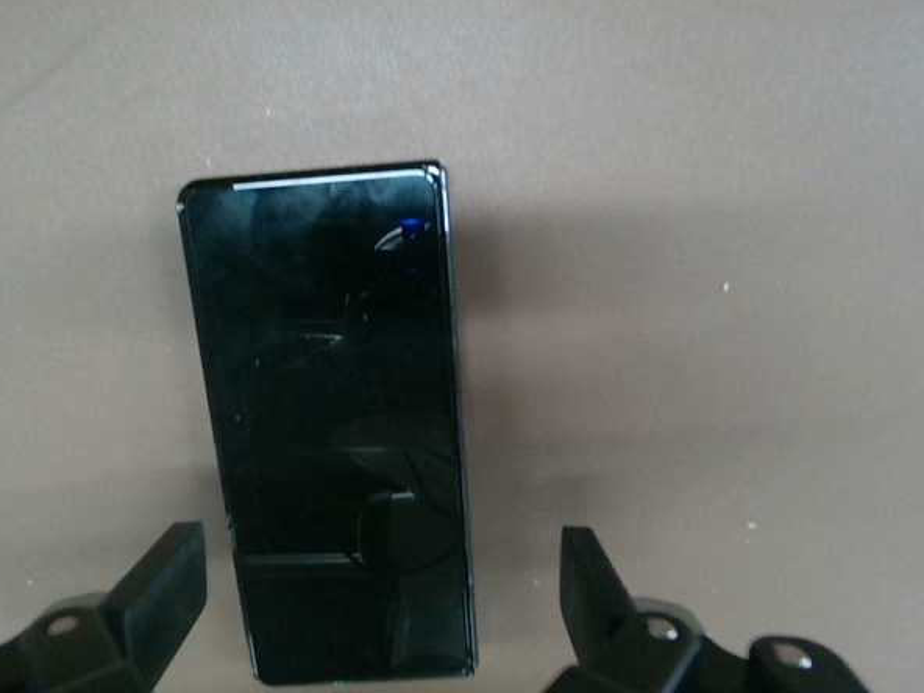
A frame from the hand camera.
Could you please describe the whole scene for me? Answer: A black, glossy phone lies on a plain brownish-grey surface dotted with a few tiny pale specks. Reflections are visible on its dark face, and a soft shadow falls to its right. Two black gripper fingers reach in from the bottom left and bottom right of the view.
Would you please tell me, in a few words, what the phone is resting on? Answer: A plain brownish-grey surface.
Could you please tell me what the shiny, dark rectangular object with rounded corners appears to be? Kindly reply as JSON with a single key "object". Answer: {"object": "smartphone"}
In the left-right direction, how far is the phone at 334,414 from the fingers in centimeters? Answer: left: 1.4 cm
Teleop question: on the wrist feed, do I drive up or down to aim at the phone at 334,414? Answer: up
